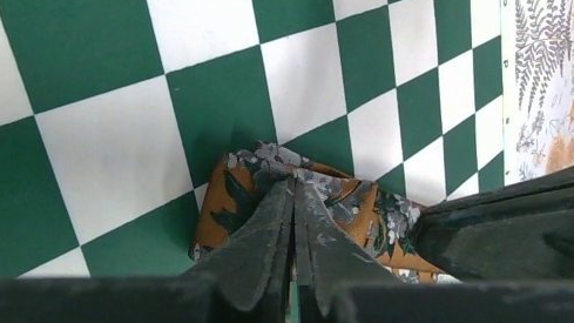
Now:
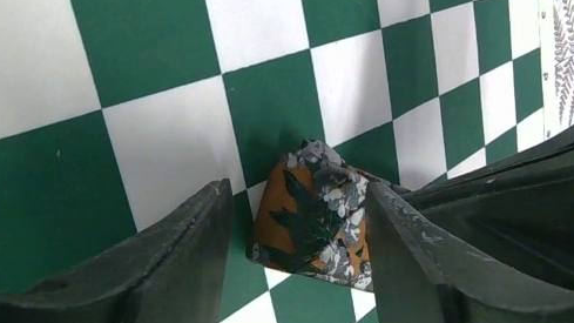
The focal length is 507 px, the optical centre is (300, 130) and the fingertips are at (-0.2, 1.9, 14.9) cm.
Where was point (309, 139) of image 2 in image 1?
[259, 138]
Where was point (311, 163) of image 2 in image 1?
[251, 164]
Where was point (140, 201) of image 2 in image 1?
[80, 209]
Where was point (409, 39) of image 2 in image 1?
[365, 31]
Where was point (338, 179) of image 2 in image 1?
[281, 177]
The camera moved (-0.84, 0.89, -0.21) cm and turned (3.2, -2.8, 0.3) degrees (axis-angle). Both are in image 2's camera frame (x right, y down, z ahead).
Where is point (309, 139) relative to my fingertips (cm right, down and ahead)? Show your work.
Match in image 1: (259, 138)
Lens distortion: small
Without the rotation = (259, 138) rotated by (-3.2, 2.8, -0.3) degrees = (284, 166)
Disparity in y = 166 − 139 = 27 px
Pixels from centre = 166 − 130 = 36 px
Depth = (focal length × move down − pixels from centre × move ahead) / disparity = (507 × 0.89 − 36 × (-0.21)) / 27 = (451.23 − (-7.56)) / 27 = 458.79 / 27 = 17.0 cm
Right of the camera = (x − centre x) × depth / focal length = (309 − 300) × 17.0 / 507 = 0.3 cm
Down from the camera = (y − centre y) × depth / focal length = (139 − 130) × 17.0 / 507 = 0.3 cm
From the fingertips = (right, down, depth) − fingertips = (0.3, 0.3, 17.0) − (-0.2, 1.9, 14.9) = (0.5, -1.6, 2.1) cm
If I closed now, would that point be between the fingertips? no
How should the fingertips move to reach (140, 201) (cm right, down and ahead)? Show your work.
Match in image 1: (80, 209)
Lens distortion: small
Without the rotation = (80, 209) rotated by (-3.2, 2.8, -0.3) degrees = (107, 238)
Disparity in y = 238 − 201 = 37 px
Pixels from centre = 238 − 130 = 108 px
Depth = (focal length × move down − pixels from centre × move ahead) / disparity = (507 × 0.89 − 108 × (-0.21)) / 37 = (451.23 − (-22.68)) / 37 = 473.91 / 37 = 12.8 cm
Right of the camera = (x − centre x) × depth / focal length = (140 − 300) × 12.8 / 507 = -4.0 cm
Down from the camera = (y − centre y) × depth / focal length = (201 − 130) × 12.8 / 507 = 1.8 cm
From the fingertips = (right, down, depth) − fingertips = (-4.0, 1.8, 12.8) − (-0.2, 1.9, 14.9) = (-3.8, -0.1, -2.1) cm
If I closed now, would that point be between the fingertips? maybe
